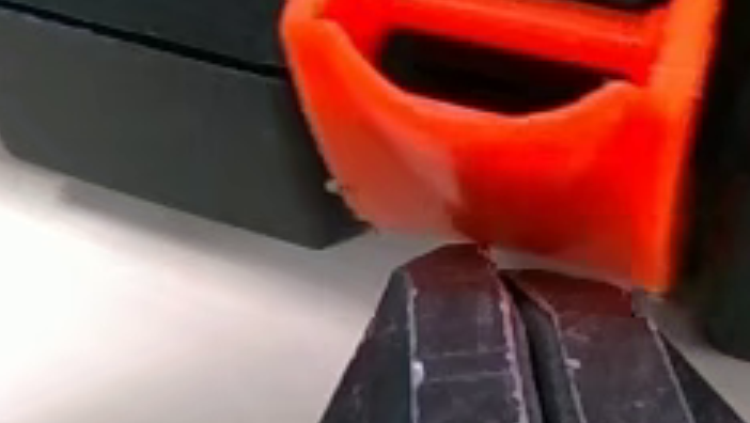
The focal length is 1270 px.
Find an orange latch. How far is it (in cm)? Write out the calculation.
Position in the image: (508, 123)
Endpoints: (285, 59), (698, 135)
Span in pixels = √((698 - 285)² + (135 - 59)²) = 420 px
Actual span ≈ 2.8 cm
Depth = focal length · actual span / span in pixels = 1270 · 2.8 / 420 = 8.5 cm
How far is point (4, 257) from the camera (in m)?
0.12
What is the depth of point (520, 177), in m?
0.08
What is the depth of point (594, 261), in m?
0.09
